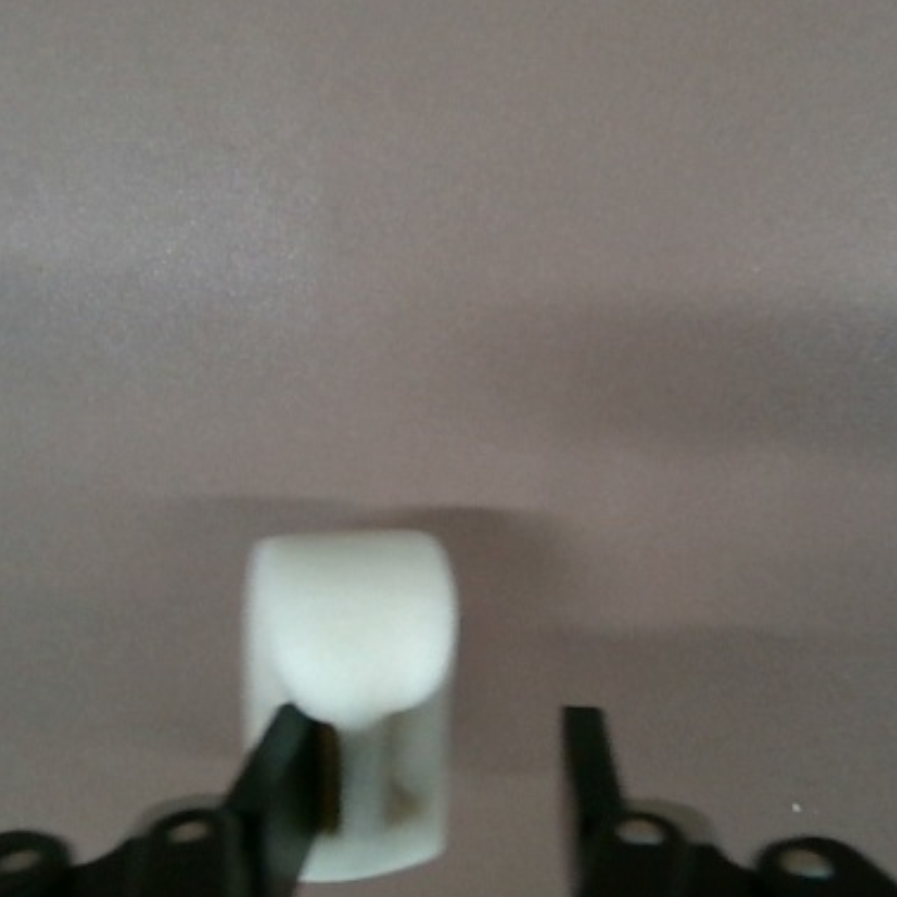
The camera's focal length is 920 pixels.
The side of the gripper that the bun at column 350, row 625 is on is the left.
